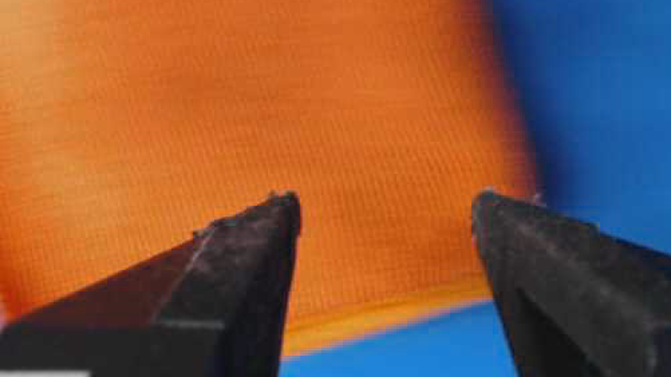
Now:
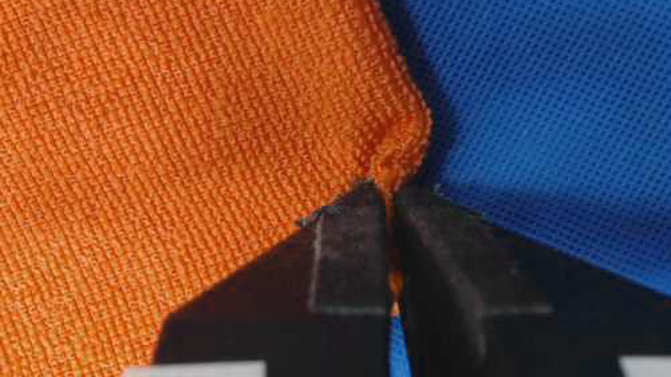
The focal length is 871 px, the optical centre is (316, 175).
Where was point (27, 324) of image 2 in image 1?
hidden
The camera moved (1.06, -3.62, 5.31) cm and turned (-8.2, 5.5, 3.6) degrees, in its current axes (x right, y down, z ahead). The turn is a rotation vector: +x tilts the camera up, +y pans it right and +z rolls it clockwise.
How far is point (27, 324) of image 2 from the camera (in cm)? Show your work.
Match in image 1: hidden, so can't triangulate
Estimated depth ≈ 17.1 cm
